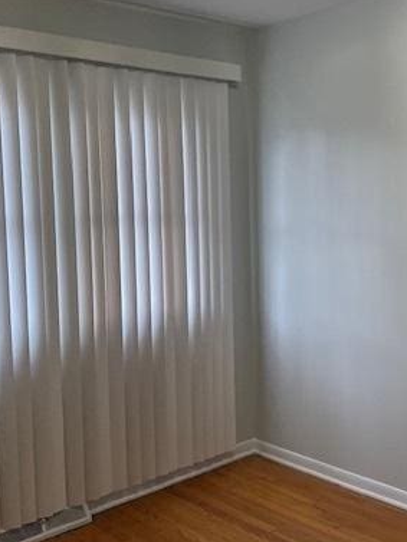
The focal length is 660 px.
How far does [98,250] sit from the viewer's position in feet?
10.4

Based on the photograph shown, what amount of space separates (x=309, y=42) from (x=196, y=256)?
129 centimetres

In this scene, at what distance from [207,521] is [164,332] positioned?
3.07 ft

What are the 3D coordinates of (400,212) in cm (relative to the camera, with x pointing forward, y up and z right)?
(307, 28, 94)

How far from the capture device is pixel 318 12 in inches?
131

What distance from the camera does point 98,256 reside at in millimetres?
3161

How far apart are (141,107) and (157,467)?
1.86 metres

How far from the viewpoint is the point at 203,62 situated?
3460mm

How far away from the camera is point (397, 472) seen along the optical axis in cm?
321

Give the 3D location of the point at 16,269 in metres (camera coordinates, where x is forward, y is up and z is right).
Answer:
(2.90, 0.01, -0.80)

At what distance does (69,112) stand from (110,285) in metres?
0.83

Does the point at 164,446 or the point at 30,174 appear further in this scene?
the point at 164,446

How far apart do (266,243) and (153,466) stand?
53.6 inches

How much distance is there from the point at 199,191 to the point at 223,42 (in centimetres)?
86

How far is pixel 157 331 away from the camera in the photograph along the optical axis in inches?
135

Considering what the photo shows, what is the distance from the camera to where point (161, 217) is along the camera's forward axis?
11.1ft

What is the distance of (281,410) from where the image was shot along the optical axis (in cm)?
381

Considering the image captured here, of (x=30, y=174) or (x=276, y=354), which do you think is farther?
(x=276, y=354)

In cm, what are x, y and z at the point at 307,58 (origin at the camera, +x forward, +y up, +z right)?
(342, 113, 55)

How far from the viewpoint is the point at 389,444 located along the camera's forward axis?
3.24m
